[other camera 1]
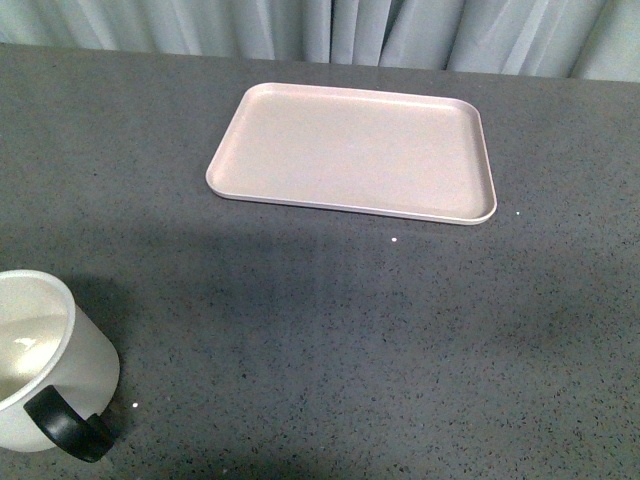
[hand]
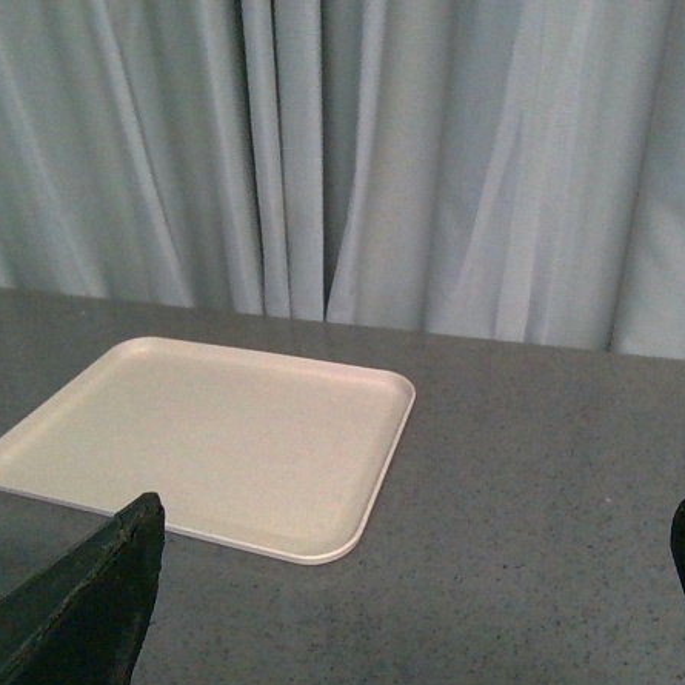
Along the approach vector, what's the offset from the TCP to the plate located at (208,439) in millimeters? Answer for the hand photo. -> About 338 millimeters.
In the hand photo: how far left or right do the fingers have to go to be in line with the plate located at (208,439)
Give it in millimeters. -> 142 millimeters left.
